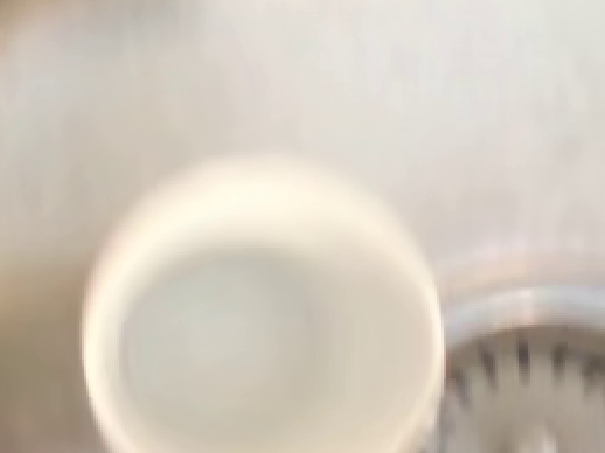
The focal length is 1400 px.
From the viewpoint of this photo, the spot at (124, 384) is 0.39 metres away.
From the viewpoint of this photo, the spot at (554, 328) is 0.43 metres away.
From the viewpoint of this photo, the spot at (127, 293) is 0.38 metres away.
